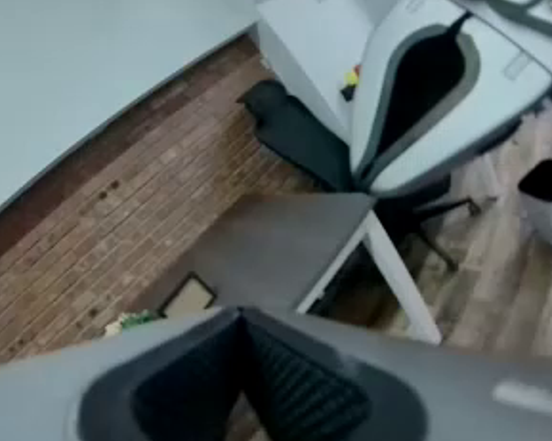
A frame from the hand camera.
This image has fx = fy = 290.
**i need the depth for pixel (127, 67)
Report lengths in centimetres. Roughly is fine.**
95

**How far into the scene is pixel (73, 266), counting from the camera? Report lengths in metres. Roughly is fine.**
1.03

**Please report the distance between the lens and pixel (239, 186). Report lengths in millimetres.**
1391

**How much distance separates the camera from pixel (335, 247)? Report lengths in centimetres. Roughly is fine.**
68

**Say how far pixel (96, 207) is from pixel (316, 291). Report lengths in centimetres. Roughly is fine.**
94

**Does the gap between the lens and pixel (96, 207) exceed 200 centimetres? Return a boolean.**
False

